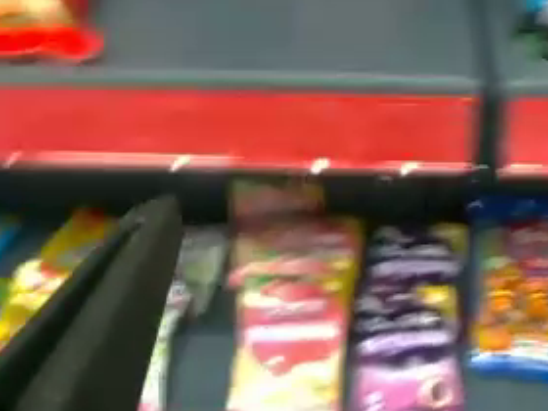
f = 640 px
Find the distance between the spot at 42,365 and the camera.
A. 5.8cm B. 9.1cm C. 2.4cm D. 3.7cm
B.
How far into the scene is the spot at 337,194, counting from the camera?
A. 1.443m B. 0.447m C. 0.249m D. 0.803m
D.
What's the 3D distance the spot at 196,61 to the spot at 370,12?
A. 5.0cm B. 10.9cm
B.
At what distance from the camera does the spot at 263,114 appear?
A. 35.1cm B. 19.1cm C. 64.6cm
A.
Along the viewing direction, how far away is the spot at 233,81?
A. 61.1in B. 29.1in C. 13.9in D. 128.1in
C.
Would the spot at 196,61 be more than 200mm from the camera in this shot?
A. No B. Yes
B.
